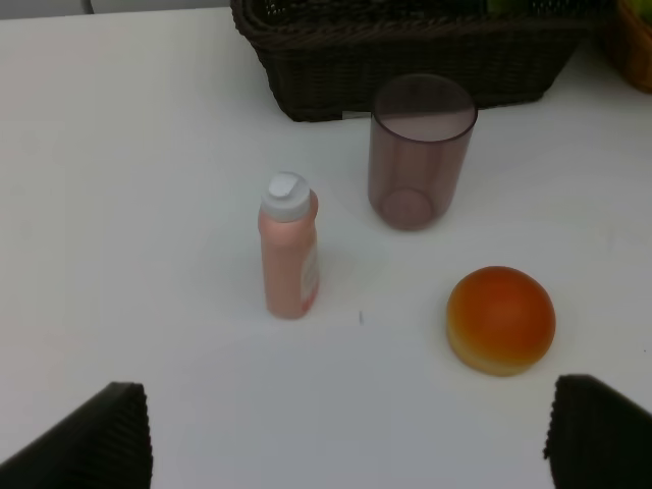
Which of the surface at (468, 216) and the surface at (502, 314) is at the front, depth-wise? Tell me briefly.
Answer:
The surface at (502, 314) sits closer.
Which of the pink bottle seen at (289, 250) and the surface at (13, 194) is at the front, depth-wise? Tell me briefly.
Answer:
The pink bottle seen at (289, 250) sits closer.
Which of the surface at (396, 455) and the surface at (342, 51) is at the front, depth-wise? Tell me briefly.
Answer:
The surface at (396, 455) sits closer.
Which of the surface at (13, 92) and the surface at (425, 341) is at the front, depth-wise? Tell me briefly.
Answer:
The surface at (425, 341) sits closer.
